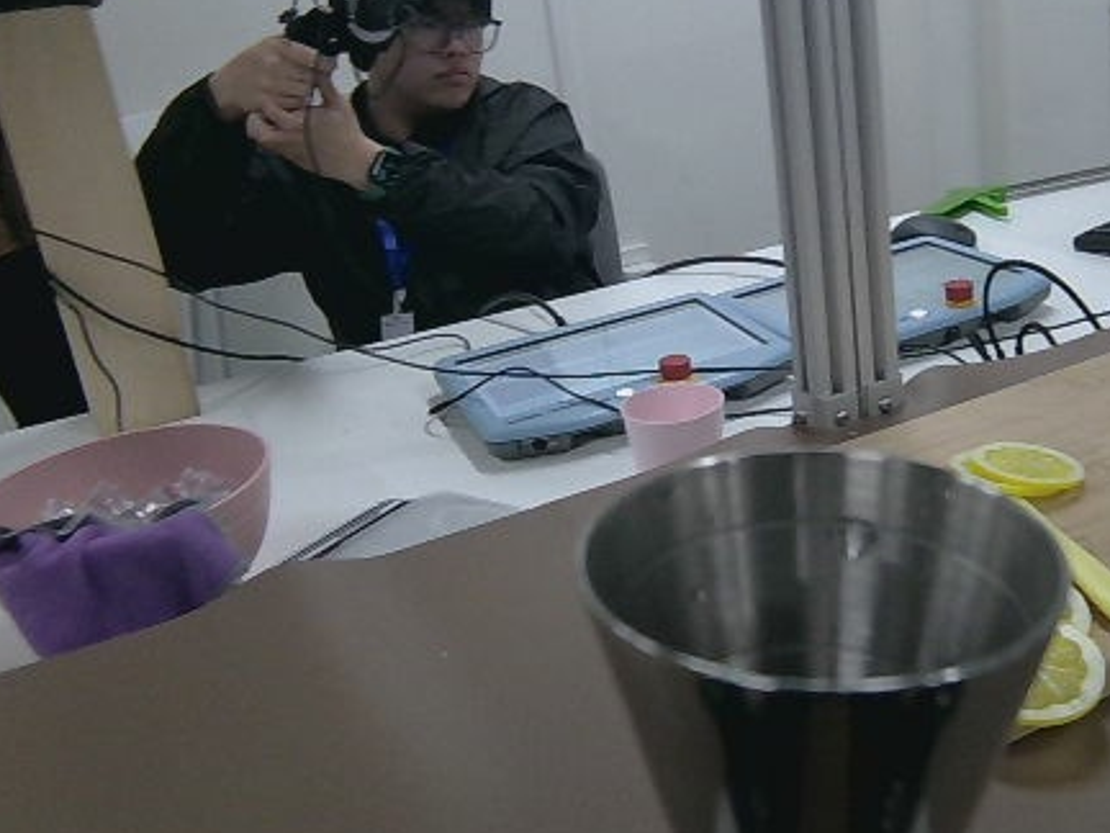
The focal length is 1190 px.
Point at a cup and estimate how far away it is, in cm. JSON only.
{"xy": [826, 623], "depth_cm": 13.0}
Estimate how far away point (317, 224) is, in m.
1.453
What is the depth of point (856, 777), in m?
0.100
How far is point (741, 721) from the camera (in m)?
0.099
